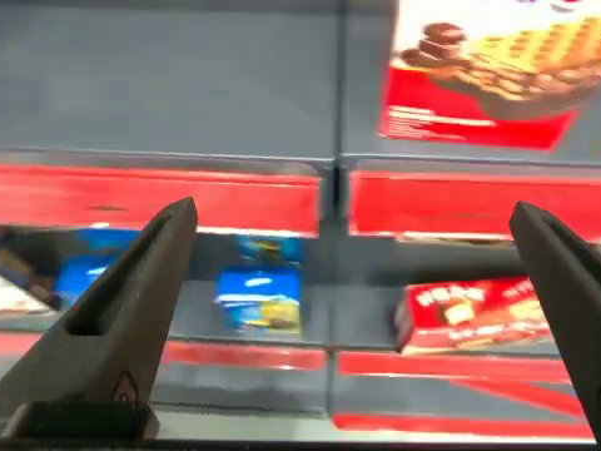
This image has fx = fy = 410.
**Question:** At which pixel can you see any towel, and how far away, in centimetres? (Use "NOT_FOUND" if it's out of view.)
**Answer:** NOT_FOUND

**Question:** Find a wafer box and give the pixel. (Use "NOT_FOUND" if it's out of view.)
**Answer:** (x=511, y=63)

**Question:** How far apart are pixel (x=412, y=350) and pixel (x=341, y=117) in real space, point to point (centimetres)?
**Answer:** 38 centimetres

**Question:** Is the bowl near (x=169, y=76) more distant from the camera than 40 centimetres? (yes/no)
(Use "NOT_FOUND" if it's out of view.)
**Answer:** NOT_FOUND

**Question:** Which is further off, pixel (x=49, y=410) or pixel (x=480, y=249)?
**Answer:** pixel (x=480, y=249)

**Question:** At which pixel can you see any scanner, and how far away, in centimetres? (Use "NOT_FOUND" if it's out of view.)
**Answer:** NOT_FOUND

